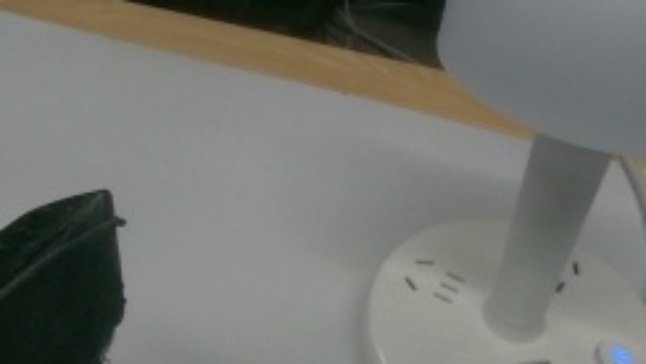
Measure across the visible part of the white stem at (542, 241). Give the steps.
True size ~ 2.0 cm
Edge pixels: (510, 232), (570, 250)
Apparent size = sqrt((570 - 510)**2 + (250 - 232)**2) = 63 px
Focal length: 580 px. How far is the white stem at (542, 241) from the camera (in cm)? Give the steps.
Distance = focal length * true size / apparent size = 580 * 2.0 / 63 = 18.4 cm
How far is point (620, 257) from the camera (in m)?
0.297
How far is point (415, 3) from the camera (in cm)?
192.6
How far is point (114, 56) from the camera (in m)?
0.436
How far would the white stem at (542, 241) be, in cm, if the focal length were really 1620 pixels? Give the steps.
Distance = focal length * true size / apparent size = 1620 * 2.0 / 63 = 51.4 cm
